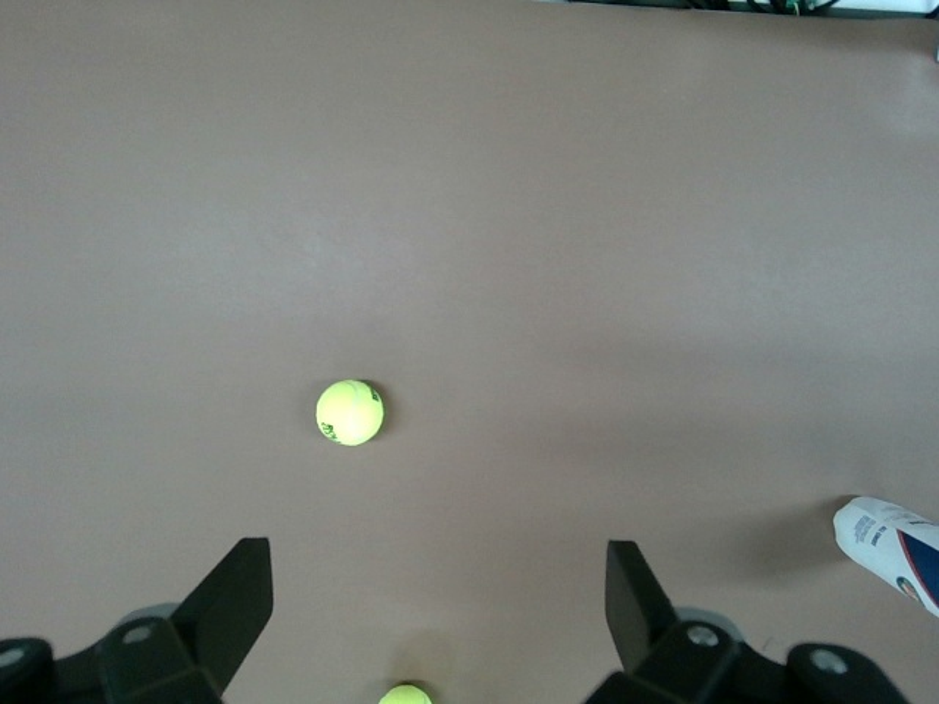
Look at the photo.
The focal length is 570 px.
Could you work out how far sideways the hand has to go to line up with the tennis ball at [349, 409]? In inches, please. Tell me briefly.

4.6 inches left or so.

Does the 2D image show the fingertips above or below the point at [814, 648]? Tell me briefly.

In the 2D image, the fingertips are above the point at [814, 648].

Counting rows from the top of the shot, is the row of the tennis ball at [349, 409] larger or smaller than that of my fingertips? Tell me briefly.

The row number is smaller for the tennis ball at [349, 409].

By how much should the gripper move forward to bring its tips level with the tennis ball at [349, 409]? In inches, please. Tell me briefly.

About 16.2 inches along the axis.

